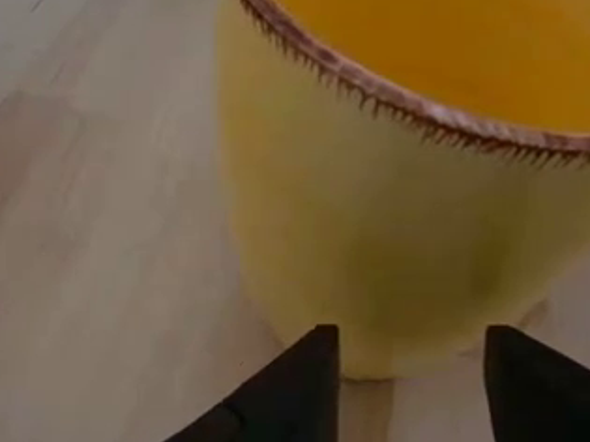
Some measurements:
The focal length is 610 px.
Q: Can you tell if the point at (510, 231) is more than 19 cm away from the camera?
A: no
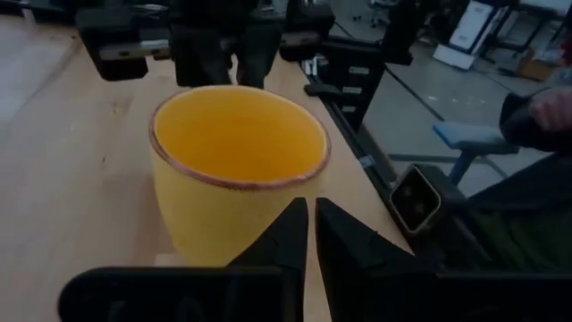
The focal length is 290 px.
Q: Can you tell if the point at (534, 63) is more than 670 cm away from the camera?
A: no
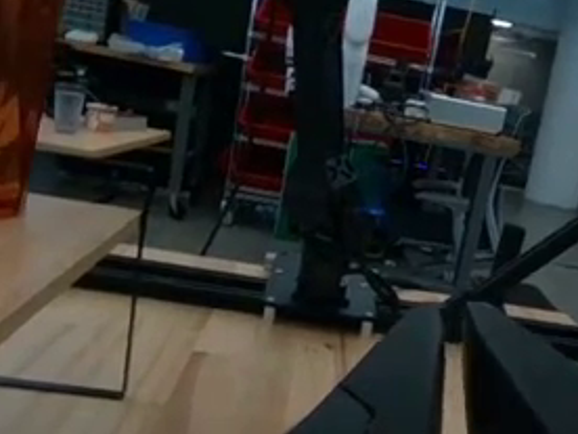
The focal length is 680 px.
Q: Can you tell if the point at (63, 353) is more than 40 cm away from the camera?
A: yes
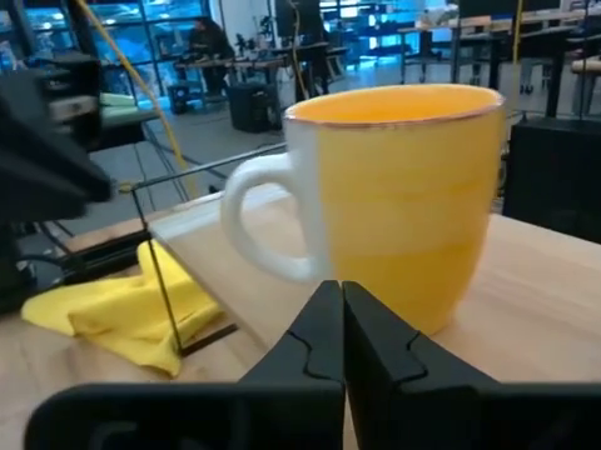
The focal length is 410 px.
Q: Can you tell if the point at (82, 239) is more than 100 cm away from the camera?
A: no
